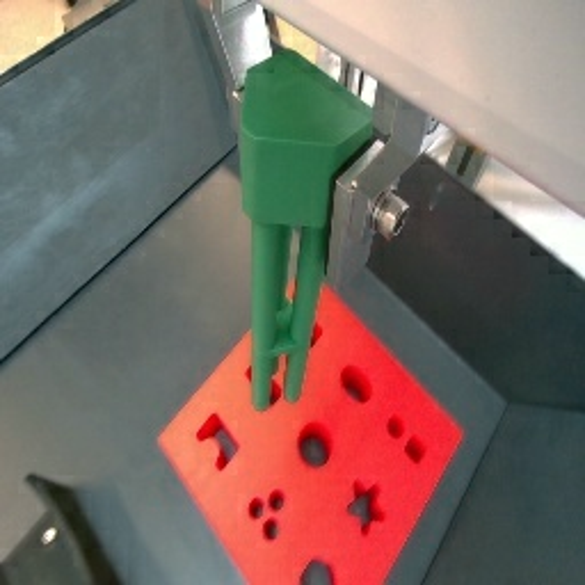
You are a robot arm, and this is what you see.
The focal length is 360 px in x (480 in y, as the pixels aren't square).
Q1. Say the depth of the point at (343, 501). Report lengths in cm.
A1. 35.2 cm.

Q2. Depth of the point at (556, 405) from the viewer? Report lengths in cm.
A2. 39.4 cm.

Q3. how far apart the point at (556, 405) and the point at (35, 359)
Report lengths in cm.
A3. 63.2 cm.

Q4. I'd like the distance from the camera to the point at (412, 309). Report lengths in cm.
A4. 48.4 cm.

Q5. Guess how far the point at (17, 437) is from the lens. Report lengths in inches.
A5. 16.7 in.

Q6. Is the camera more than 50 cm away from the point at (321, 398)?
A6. No.

